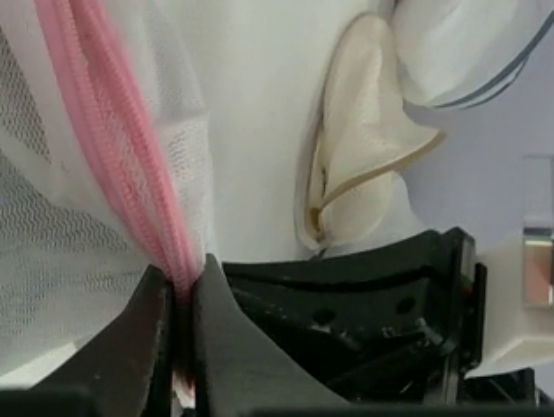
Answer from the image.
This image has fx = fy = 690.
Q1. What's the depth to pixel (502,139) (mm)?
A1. 740 mm

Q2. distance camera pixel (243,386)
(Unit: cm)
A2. 8.1 cm

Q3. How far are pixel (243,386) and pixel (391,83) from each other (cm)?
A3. 56.7 cm

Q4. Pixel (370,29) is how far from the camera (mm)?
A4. 598 mm

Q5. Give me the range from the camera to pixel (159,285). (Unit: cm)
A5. 12.2 cm

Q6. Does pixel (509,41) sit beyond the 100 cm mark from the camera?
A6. No

